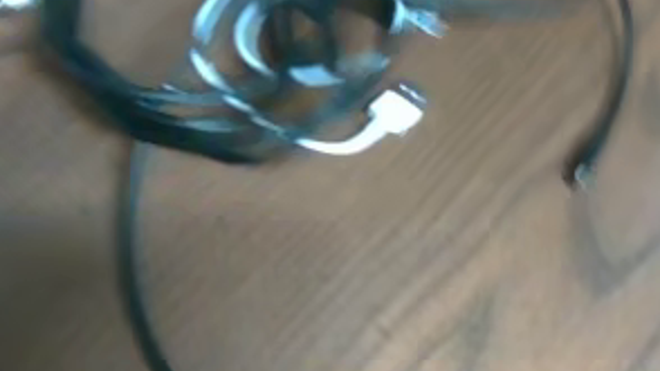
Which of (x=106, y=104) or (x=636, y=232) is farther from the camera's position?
(x=636, y=232)

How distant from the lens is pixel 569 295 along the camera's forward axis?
284 millimetres

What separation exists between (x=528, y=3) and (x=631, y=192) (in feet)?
0.348

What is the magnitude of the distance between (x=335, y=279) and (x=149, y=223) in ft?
0.221

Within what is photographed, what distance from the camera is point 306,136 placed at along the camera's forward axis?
28.9 cm

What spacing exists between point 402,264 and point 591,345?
3.24 inches

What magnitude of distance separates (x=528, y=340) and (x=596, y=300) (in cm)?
3.7

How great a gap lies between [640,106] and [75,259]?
256mm

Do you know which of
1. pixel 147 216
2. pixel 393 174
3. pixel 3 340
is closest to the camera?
pixel 3 340

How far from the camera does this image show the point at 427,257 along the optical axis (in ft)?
0.911

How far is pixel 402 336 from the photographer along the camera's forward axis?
26.2 centimetres

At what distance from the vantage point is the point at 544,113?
322mm

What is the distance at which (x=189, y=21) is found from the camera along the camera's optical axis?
0.300 m

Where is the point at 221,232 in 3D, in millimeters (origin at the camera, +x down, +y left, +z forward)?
(17, 37, 264)

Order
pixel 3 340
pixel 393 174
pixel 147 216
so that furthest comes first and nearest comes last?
pixel 393 174 → pixel 147 216 → pixel 3 340

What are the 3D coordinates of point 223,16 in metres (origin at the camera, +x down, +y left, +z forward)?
(-0.068, 0.042, 0.304)

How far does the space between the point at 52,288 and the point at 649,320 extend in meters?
0.225

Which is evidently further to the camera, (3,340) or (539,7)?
(539,7)

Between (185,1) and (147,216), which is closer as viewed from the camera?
(147,216)

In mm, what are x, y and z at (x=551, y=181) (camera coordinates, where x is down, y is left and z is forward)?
(-2, -96, 307)

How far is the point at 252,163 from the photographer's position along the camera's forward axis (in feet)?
0.915

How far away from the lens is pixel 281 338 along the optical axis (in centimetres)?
25.2

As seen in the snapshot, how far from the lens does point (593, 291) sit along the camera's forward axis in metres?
0.288
